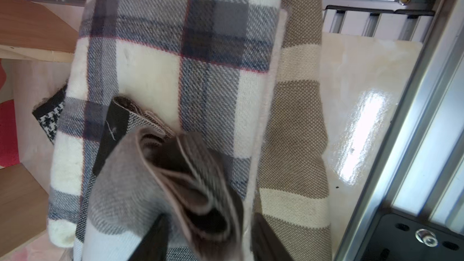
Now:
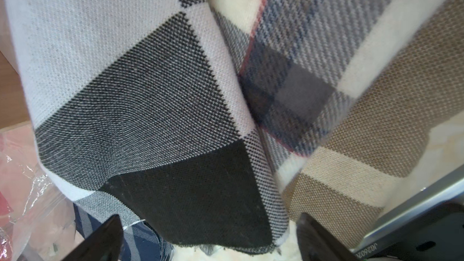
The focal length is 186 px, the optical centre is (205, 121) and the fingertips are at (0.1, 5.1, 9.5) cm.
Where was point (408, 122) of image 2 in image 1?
[300, 157]
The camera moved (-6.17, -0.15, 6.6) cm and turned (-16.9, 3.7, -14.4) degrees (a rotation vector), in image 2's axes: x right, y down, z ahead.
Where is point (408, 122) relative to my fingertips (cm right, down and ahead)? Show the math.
In image 1: (300, 157)
Lens distortion: small
Without the rotation = (300, 157) rotated by (16.9, -3.7, 14.4) degrees = (278, 122)
Shift in x = 278 - 408 = -130 px
Pixels from centre = 278 - 205 = 73 px
Depth = (focal length * move right - pixels from centre * move ahead) / shift = (186 * (-6.17) - 73 * 6.6) / (-130) = (-1147.62 - 481.8) / (-130) = -1629.42 / (-130) = 12.5 cm
Right of the camera = (x - centre x) * depth / focal length = (408 - 205) * 12.5 / 186 = 13.6 cm
Down from the camera = (y - centre y) * depth / focal length = (122 - 121) * 12.5 / 186 = 0.1 cm
From the fingertips = (right, down, depth) - fingertips = (13.6, 0.1, 12.5) - (0.1, 5.1, 9.5) = (13.5, -5.0, 3.0) cm
If I closed now, would that point be between the fingertips? no
